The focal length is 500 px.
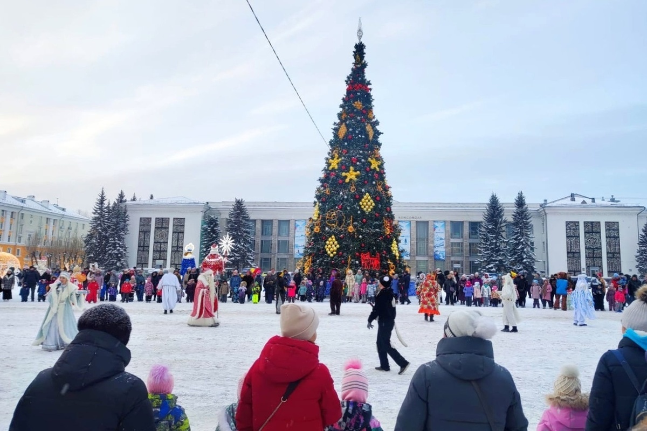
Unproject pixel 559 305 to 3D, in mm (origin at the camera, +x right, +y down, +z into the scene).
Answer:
(11134, 4228, 23406)

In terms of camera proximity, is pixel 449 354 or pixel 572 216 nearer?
pixel 449 354

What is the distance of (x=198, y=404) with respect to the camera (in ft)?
18.5

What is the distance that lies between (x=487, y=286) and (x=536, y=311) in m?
3.69

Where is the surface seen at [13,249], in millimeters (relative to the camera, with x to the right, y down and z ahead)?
(-46937, 5106, 75312)

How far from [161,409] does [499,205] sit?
56903 mm

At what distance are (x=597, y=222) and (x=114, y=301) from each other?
192 ft

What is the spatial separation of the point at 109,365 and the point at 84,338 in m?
0.17

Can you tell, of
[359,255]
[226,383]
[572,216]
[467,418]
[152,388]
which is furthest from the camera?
[572,216]

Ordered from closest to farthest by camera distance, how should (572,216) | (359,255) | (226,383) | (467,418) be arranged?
(467,418) < (226,383) < (359,255) < (572,216)

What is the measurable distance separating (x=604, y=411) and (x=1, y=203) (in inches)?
3364

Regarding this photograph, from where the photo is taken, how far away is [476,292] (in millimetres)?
24281

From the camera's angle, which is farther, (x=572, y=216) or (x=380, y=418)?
(x=572, y=216)

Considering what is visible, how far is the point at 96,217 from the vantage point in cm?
5812

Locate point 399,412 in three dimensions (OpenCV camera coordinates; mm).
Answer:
(397, 1029, 2588)

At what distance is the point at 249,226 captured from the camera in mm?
63094

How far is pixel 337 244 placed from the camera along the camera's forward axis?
25750 millimetres

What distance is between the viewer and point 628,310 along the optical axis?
10.2 feet

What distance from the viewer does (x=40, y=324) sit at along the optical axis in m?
13.5

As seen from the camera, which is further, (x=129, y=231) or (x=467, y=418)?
(x=129, y=231)

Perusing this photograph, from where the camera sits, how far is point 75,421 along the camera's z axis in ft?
6.52

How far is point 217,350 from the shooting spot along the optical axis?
9.41 m

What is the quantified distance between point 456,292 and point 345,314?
10094mm
